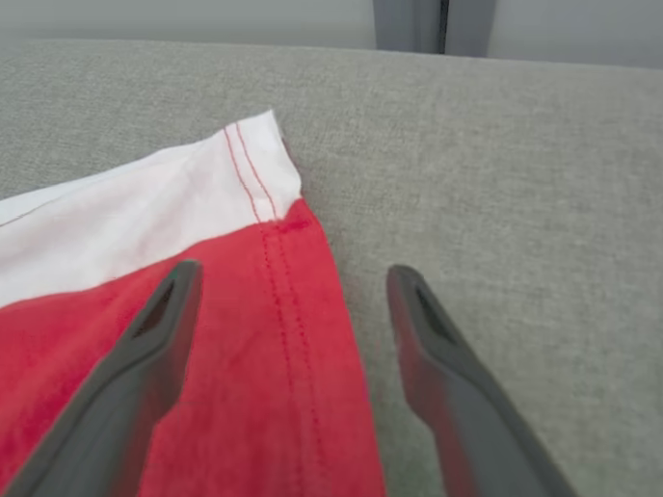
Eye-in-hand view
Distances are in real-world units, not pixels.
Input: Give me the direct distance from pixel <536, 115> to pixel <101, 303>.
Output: 0.155 m.
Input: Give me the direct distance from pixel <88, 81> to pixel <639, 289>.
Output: 0.228 m.
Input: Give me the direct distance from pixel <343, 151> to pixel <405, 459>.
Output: 0.099 m.
